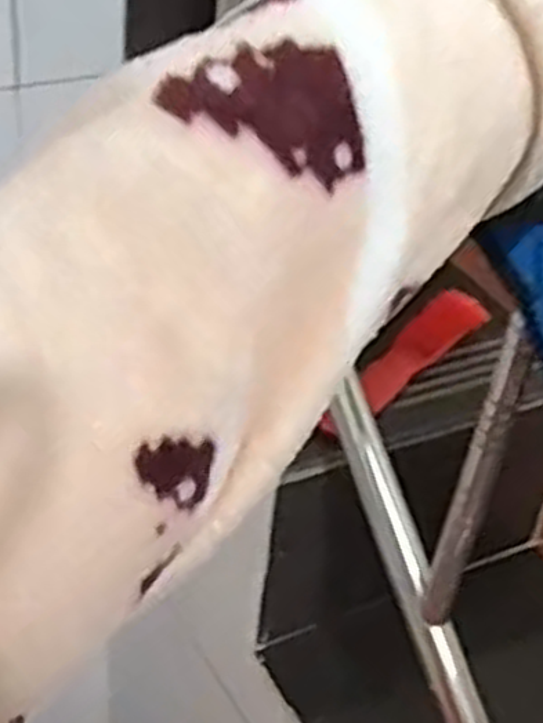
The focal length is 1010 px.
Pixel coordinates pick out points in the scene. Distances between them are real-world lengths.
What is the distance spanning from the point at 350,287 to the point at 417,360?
0.612m

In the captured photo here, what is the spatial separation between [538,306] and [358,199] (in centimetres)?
26.2

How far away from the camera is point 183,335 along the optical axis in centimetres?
19.5

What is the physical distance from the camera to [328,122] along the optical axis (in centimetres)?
20.2

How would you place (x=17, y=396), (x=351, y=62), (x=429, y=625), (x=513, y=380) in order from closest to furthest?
(x=17, y=396) < (x=351, y=62) < (x=513, y=380) < (x=429, y=625)

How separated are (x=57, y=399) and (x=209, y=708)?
1179 millimetres

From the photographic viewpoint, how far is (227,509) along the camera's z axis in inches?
8.98

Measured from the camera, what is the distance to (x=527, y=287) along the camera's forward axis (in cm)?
45.1

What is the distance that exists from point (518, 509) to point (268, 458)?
736 millimetres

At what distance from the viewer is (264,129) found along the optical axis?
7.82 inches

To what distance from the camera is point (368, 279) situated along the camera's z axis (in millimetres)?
217

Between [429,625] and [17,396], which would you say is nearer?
[17,396]

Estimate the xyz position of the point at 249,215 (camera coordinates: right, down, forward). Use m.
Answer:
(-0.005, -0.028, 0.199)

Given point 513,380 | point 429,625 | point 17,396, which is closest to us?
point 17,396

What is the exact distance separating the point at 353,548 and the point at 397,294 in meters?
0.606

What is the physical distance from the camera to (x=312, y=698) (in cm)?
94.5

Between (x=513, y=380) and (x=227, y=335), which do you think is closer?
(x=227, y=335)

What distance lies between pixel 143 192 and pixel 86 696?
3.752 feet

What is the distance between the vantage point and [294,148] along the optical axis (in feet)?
0.657

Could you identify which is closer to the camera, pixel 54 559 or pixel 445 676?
pixel 54 559

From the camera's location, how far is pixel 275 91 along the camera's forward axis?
0.658 feet

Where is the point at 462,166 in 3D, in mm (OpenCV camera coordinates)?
(40, -42, 224)

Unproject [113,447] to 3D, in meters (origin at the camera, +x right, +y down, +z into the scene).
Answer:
(-0.030, 0.017, 0.191)
